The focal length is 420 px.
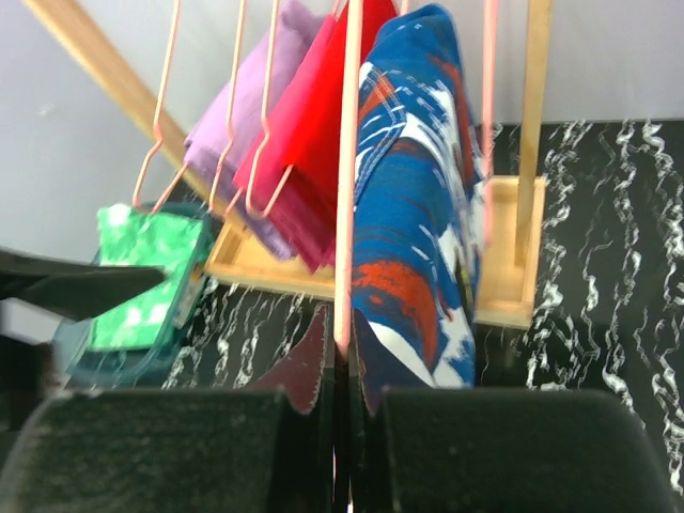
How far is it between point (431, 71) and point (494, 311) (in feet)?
1.365

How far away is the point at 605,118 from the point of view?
743 millimetres

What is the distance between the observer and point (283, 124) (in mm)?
451

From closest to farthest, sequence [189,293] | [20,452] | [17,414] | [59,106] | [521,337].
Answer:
1. [20,452]
2. [17,414]
3. [521,337]
4. [189,293]
5. [59,106]

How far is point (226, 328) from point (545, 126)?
0.701 meters

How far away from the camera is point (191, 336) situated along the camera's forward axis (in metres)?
0.779

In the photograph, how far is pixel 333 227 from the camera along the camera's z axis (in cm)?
54.5

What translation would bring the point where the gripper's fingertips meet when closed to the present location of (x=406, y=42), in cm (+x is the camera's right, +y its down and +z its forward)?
(4.0, -16.0, 11.7)

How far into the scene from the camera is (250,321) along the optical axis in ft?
2.485

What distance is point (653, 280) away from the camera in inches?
23.12

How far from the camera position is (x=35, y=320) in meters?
0.838

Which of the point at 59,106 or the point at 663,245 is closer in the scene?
the point at 663,245

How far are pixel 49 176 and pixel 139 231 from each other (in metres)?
0.207

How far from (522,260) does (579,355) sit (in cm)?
15.4

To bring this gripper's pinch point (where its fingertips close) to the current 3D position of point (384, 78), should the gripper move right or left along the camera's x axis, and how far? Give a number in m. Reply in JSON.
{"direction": "right", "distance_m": 0.025}

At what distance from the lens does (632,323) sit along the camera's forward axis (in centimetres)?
56.8

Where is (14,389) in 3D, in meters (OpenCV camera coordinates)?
(-0.191, 0.074, 0.238)

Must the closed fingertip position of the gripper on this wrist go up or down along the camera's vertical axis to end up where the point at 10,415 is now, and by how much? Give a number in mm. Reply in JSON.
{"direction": "down", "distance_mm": 64}

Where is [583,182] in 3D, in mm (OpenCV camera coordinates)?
(397, -132, 695)

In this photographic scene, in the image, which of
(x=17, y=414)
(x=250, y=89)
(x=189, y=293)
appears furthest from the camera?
(x=189, y=293)

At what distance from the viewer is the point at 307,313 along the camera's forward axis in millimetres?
730

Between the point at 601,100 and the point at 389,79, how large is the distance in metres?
0.640

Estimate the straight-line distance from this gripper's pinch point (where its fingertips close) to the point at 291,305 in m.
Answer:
0.608

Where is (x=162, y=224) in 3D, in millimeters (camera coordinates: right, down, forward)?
(-372, -73, 846)

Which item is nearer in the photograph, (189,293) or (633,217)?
(633,217)

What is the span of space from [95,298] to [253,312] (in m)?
0.486

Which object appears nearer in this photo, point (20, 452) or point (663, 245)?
point (20, 452)
